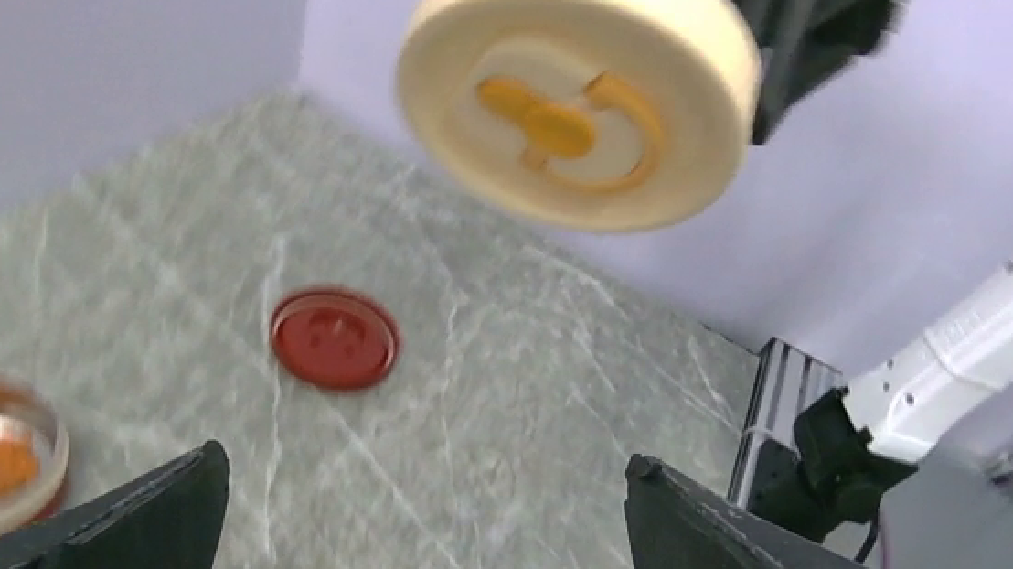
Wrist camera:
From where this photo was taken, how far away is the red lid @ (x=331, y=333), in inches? It's 25.9 inches away.
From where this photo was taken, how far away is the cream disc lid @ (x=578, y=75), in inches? It's 8.1 inches away.
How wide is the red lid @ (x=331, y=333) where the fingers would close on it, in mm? Something like 114 millimeters.
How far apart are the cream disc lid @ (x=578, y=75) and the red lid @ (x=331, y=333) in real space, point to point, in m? About 0.478 meters apart.
